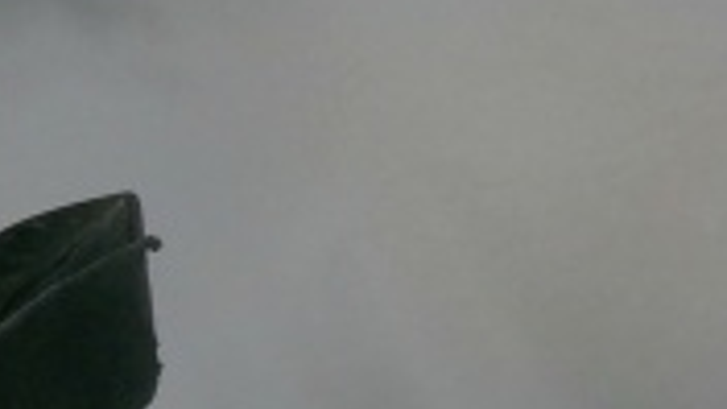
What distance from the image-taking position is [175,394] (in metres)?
0.216

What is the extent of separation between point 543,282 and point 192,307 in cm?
8.7

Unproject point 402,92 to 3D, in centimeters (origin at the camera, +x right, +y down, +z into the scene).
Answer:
(1.3, -3.4, 27.0)

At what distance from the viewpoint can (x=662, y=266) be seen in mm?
220

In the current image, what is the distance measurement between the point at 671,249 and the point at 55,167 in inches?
6.72

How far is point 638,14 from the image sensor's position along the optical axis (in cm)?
28.0

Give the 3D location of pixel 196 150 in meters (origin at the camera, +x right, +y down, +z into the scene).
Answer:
(-0.046, -0.016, 0.265)

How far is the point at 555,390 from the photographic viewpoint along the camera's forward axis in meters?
0.204

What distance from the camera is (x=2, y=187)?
26.3 cm

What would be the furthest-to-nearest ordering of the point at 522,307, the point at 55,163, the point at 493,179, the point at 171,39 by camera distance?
1. the point at 171,39
2. the point at 55,163
3. the point at 493,179
4. the point at 522,307

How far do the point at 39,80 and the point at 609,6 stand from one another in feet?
0.591

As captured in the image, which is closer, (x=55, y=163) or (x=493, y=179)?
(x=493, y=179)

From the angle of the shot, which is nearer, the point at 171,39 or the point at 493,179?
the point at 493,179

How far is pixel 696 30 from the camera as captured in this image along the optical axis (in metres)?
0.273

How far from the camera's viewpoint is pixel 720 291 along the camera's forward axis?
0.213m

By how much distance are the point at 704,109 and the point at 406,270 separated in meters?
0.101

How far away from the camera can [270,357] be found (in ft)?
0.719

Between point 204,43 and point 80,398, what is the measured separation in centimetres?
22.7

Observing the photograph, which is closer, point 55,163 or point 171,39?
point 55,163

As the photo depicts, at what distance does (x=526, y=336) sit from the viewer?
0.700 feet

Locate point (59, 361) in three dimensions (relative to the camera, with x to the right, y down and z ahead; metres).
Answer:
(-0.024, 0.012, 0.076)

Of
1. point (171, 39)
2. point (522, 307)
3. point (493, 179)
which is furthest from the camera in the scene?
point (171, 39)

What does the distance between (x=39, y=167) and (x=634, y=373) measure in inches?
6.78
